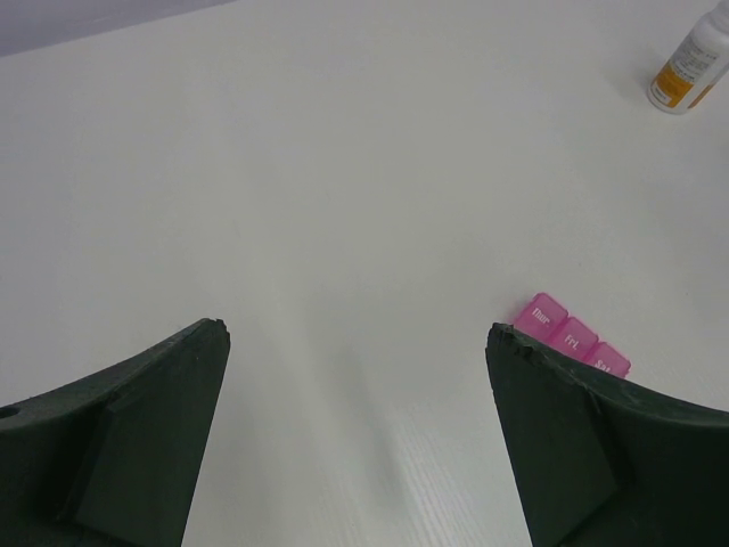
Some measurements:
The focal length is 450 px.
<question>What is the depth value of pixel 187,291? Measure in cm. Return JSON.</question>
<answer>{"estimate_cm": 37.1}</answer>
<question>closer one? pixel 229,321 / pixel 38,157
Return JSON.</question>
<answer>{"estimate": "pixel 229,321"}</answer>
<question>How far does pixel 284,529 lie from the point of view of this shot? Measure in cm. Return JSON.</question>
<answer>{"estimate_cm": 30.3}</answer>
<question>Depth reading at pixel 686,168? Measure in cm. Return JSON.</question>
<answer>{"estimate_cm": 43.2}</answer>
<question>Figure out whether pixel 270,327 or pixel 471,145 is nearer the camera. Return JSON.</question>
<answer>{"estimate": "pixel 270,327"}</answer>
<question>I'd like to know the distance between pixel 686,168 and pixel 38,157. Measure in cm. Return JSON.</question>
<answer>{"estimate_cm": 62.8}</answer>
